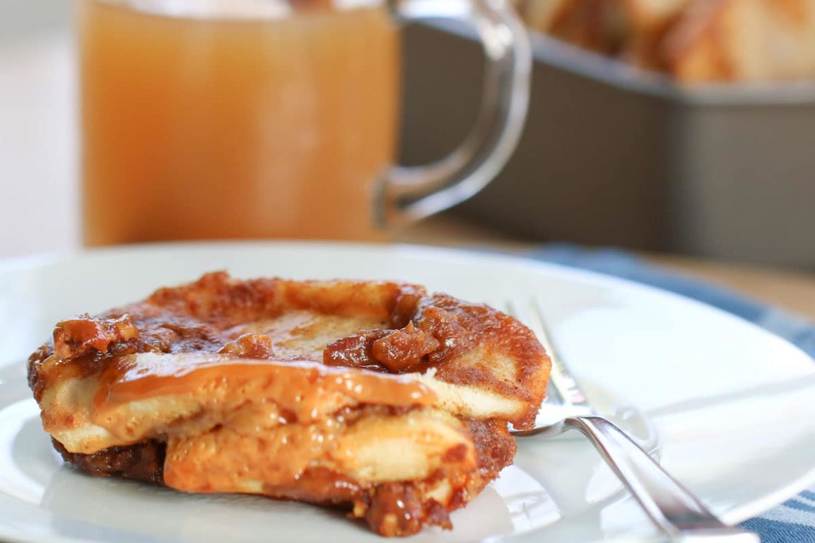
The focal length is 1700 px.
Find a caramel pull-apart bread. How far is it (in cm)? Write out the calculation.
Location: (297, 395)
Endpoints: (28, 378), (538, 403)
Span in the image = √((538 - 28)² + (403 - 378)²) = 511 px
Actual span ≈ 9.6 cm
Depth = focal length × actual span / span in the image = 1700 × 9.6 / 511 = 31.9 cm
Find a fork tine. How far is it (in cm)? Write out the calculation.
Location: (557, 362)
Endpoints: (530, 300), (576, 405)
Span in the image = √((576 - 530)² + (405 - 300)²) = 115 px
Actual span ≈ 2.6 cm
Depth = focal length × actual span / span in the image = 1700 × 2.6 / 115 = 38.4 cm
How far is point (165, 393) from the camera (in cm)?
31.1
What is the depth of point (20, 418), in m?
0.358
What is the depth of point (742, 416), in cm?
36.5
